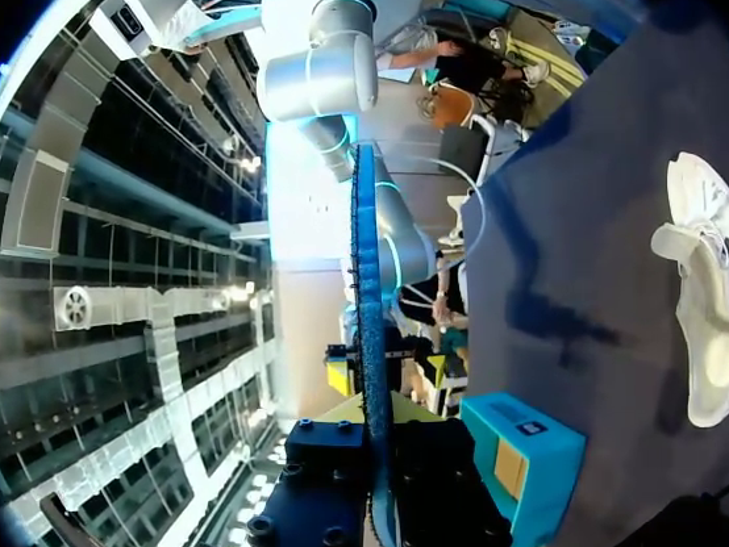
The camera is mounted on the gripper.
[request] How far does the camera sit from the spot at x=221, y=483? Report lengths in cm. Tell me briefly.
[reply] Approximately 403 centimetres.
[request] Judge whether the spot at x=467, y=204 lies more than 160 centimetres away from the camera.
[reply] No.
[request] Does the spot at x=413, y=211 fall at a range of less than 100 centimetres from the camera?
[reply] No.
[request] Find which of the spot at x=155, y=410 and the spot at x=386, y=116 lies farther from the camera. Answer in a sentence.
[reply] The spot at x=155, y=410 is further away.
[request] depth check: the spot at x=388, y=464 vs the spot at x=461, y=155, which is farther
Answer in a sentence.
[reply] It would be the spot at x=461, y=155.
